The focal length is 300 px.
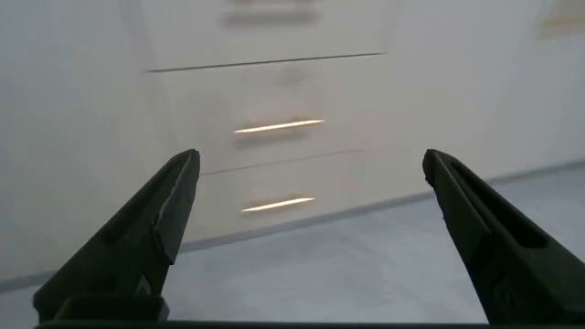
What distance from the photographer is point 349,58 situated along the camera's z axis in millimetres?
578

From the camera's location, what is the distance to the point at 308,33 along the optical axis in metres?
0.517

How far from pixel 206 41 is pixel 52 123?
0.279 meters

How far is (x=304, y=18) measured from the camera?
0.498 meters

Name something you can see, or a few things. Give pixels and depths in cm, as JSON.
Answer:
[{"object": "drawers", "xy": [274, 91], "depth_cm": 57.2}]

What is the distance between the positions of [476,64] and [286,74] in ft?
1.589

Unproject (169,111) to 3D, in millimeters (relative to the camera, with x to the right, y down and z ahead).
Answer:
(-215, -93, 527)

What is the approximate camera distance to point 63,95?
452mm

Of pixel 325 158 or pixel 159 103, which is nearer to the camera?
pixel 159 103

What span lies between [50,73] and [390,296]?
80.5 cm

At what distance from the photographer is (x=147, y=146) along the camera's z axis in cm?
56.0

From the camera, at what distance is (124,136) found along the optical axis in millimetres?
530

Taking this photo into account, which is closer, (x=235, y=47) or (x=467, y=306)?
(x=235, y=47)

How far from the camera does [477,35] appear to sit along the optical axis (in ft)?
2.131

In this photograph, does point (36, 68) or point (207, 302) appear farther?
point (207, 302)

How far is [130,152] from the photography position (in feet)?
1.823

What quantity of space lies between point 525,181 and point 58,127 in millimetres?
1380

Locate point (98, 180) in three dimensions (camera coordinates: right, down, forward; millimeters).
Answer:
(-372, 31, 573)
